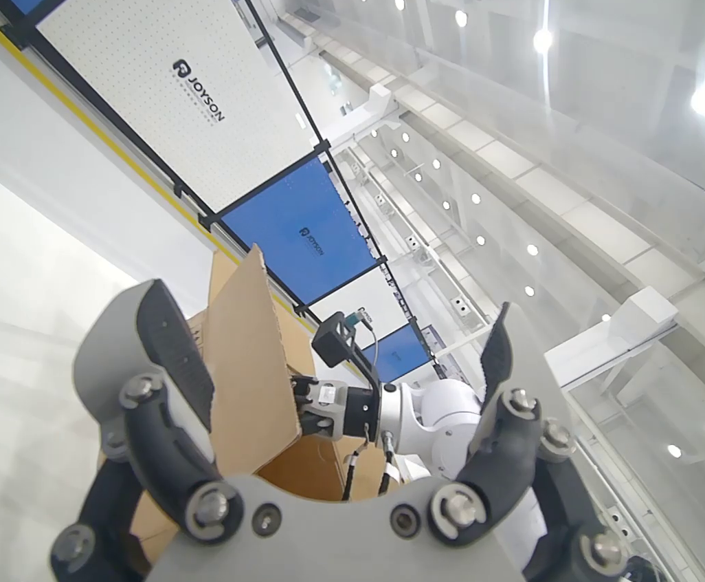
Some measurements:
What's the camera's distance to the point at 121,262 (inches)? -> 59.5 inches
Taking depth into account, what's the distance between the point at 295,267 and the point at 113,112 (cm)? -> 189.8 centimeters
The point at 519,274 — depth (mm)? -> 9364 millimeters
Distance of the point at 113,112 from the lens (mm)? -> 1885 millimeters
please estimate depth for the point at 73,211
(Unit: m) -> 1.372 meters
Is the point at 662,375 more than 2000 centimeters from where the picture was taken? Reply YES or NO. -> NO
